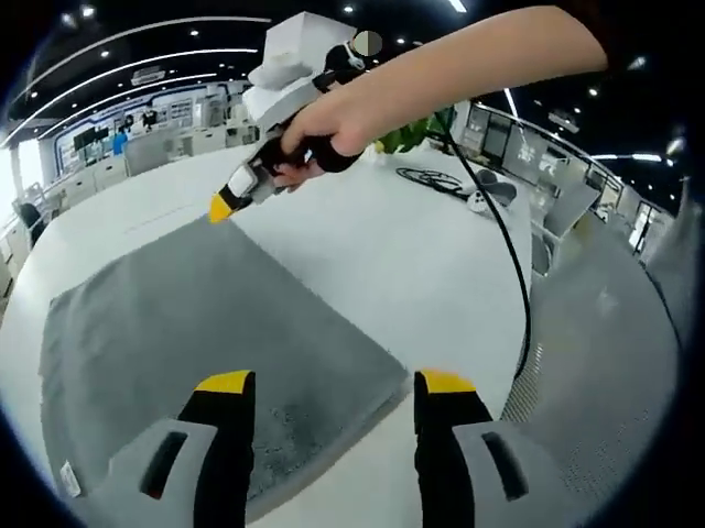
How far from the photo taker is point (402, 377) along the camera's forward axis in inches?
6.61

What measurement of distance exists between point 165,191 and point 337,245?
0.498 m

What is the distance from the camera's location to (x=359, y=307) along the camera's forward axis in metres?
0.228

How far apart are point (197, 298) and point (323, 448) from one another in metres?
0.183

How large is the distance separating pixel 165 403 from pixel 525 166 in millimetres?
6720

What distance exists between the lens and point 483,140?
4.927m

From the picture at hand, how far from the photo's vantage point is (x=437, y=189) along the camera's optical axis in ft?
1.945

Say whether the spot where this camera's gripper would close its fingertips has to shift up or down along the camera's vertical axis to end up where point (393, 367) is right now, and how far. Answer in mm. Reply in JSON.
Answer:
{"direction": "down", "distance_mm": 32}

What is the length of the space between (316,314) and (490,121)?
7.032 meters

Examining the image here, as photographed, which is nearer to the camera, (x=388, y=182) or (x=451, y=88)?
(x=451, y=88)

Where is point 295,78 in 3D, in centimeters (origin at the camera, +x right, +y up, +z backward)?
(-4.6, 17.9, -16.3)

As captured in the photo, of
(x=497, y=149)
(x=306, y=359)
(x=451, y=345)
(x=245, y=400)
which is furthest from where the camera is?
(x=497, y=149)

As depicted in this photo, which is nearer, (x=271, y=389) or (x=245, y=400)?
(x=245, y=400)

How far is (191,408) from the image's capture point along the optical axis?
0.203 feet

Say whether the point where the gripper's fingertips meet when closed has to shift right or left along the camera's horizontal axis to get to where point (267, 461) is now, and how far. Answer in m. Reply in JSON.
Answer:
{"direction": "left", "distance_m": 0.047}

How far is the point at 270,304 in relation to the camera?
8.45 inches

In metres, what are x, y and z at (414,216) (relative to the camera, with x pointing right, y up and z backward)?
(0.133, 0.097, -0.421)

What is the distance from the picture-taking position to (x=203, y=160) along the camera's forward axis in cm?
71.0

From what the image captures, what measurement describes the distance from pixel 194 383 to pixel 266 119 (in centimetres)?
23.4

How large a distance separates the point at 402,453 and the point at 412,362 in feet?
0.266

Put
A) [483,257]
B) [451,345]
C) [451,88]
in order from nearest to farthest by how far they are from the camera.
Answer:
[451,88] → [451,345] → [483,257]

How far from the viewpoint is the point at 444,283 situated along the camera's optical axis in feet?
0.894

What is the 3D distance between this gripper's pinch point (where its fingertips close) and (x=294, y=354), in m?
0.067

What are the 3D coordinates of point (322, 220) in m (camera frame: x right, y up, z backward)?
(-0.036, 0.074, -0.364)

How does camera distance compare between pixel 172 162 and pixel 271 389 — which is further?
pixel 172 162

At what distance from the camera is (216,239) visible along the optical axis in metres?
0.292

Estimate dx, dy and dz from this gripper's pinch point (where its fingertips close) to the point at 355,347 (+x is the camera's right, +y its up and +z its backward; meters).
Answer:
(0.011, -0.016, -0.065)
